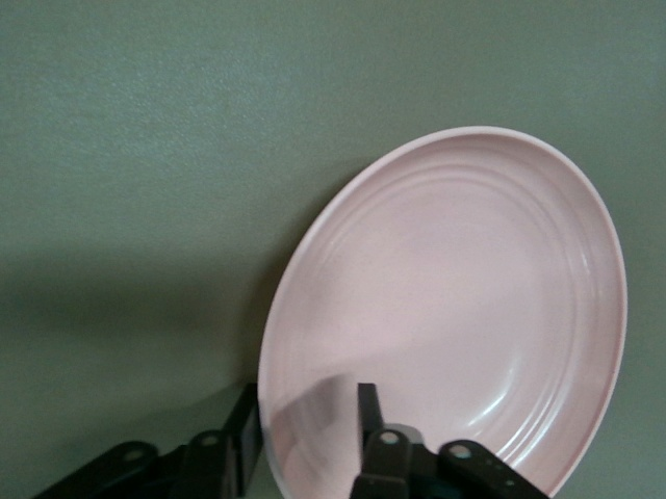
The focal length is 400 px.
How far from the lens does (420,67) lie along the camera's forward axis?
17.3cm

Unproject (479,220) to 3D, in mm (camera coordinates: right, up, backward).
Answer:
(68, 16, -192)

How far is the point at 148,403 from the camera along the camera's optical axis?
145 millimetres

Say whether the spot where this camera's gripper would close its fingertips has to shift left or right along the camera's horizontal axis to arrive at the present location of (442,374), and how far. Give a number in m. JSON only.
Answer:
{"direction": "right", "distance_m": 0.062}

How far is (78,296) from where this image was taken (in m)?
0.133

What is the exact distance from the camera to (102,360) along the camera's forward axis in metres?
0.138

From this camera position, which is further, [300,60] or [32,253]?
[300,60]

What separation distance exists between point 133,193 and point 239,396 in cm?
8.1

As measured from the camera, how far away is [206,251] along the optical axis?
0.482 ft

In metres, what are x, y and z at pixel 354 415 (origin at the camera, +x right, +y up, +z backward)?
(0.008, -0.071, -0.176)

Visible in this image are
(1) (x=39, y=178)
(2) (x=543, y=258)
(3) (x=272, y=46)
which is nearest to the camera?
(1) (x=39, y=178)

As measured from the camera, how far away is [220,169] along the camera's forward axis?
0.146 metres

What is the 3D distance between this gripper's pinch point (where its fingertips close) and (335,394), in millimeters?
13

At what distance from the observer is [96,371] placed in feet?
0.450

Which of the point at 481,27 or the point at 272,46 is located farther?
the point at 481,27

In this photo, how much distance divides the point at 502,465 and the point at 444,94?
148 mm

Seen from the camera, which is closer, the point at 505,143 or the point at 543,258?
the point at 505,143

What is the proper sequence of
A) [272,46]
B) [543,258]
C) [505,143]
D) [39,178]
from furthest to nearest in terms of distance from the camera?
1. [543,258]
2. [505,143]
3. [272,46]
4. [39,178]

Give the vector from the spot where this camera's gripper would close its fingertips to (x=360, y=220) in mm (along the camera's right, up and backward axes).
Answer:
(20, 76, -1)

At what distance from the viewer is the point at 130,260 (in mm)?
138

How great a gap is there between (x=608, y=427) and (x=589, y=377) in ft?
0.215

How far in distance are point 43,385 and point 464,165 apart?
0.181 metres

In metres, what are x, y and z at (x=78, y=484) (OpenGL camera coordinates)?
(-0.062, -0.056, -0.096)

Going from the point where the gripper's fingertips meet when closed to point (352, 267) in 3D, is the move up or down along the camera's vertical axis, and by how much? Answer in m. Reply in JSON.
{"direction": "up", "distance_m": 0.057}

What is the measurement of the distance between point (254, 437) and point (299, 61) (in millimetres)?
139

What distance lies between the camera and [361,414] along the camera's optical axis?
134 millimetres

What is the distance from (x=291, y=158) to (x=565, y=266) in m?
0.157
